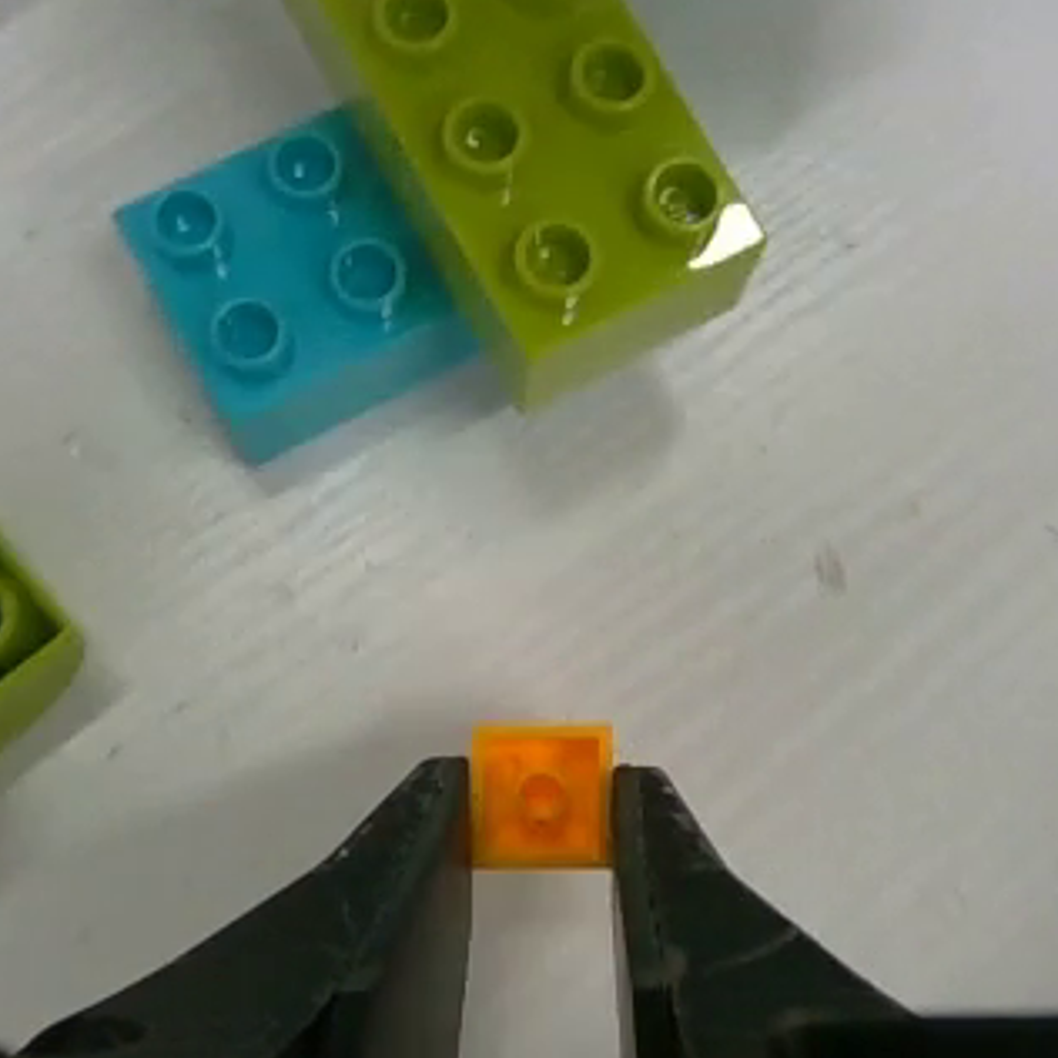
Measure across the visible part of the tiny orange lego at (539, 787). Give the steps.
Physical size ≈ 1.6 cm
Endpoints: (539, 728), (539, 868)
Size in pixels = 868 − 728 = 140 px
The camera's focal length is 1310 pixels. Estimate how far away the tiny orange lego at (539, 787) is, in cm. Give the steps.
Distance from the camera = focal length × physical size ÷ size in pixels = 1310 × 1.6 ÷ 140 = 15.0 cm
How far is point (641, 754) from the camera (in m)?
0.18
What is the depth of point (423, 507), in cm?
17.9
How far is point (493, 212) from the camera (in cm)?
14.5
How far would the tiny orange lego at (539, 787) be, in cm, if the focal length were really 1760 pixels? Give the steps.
Distance from the camera = focal length × physical size ÷ size in pixels = 1760 × 1.6 ÷ 140 = 20.1 cm
